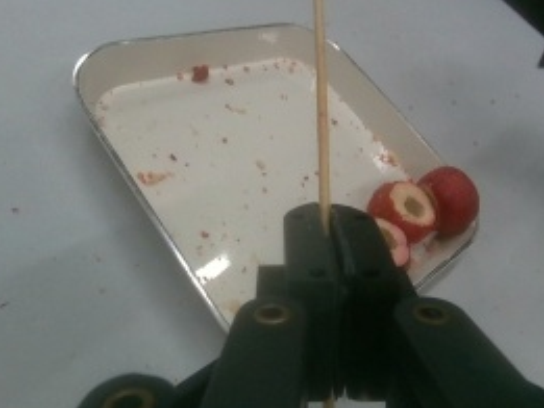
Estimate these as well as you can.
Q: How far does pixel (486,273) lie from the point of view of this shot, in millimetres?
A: It's roughly 223 millimetres from the lens.
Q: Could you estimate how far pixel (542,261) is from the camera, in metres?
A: It's about 0.247 metres away.
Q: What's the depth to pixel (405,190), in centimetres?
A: Somewhere near 20.3 centimetres.
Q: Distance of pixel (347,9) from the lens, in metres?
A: Looks like 0.325 metres.
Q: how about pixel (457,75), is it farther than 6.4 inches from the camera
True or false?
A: True
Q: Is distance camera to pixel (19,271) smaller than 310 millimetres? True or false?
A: True
